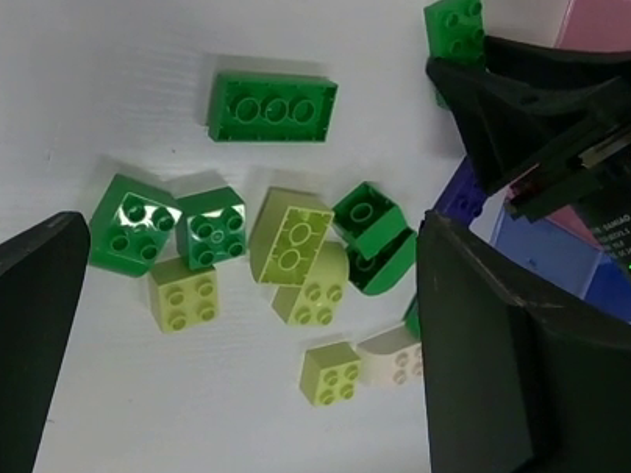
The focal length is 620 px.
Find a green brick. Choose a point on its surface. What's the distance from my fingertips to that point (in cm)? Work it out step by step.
Where the fingertips would meet: at (229, 230), depth: about 14.9 cm
Green brick: at (256, 108), depth: about 29.6 cm
Ahead = object depth - fingertip depth = 29.6 - 14.9 = 14.7 cm
Right of the fingertips: about 0.7 cm
Down from the fingertips: about -4.2 cm
Total distance = sqrt(ahead^2 + right^2 + down^2) = sqrt(14.7^2 + 0.7^2 + (-4.2)^2) = 15.3 cm
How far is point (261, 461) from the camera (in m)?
0.426
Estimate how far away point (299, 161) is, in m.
0.334
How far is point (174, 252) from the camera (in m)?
0.320
